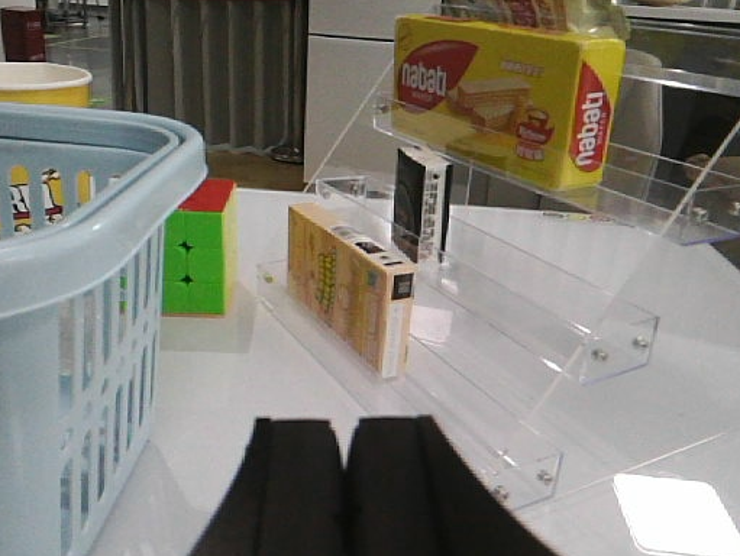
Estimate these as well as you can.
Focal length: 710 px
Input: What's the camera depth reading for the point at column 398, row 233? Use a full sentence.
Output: The point at column 398, row 233 has a depth from the camera of 20.9 inches.
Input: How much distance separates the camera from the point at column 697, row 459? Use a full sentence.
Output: The distance between the lens and the point at column 697, row 459 is 17.9 inches.
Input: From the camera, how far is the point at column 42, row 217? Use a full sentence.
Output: The point at column 42, row 217 appears at a camera distance of 15.6 inches.
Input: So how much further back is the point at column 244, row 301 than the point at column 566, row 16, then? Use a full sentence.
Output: Along the viewing axis, the point at column 244, row 301 lies beyond the point at column 566, row 16 by 5.0 inches.
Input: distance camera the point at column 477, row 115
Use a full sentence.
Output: The picture puts the point at column 477, row 115 at a depth of 19.9 inches.
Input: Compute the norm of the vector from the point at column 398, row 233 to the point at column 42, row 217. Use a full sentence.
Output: The 3D distance between the point at column 398, row 233 and the point at column 42, row 217 comes to 9.7 inches.
